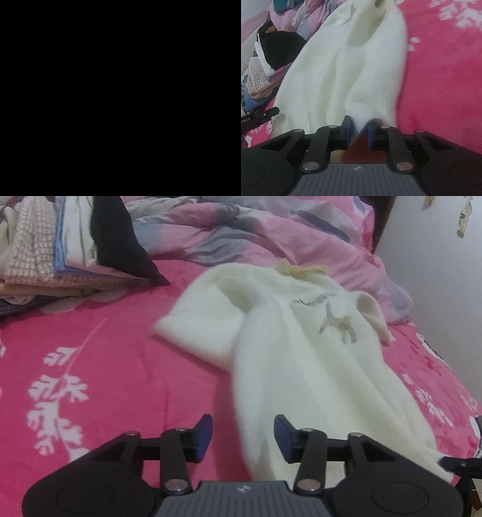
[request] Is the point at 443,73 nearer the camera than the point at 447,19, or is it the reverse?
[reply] The point at 443,73.
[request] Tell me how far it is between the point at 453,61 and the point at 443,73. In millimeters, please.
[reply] 19 mm.
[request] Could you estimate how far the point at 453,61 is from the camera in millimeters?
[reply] 150 mm.
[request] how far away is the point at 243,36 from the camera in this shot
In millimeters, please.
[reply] 1173 mm.
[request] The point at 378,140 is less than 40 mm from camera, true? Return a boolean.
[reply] False
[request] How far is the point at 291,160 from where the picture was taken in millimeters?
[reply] 64 mm.
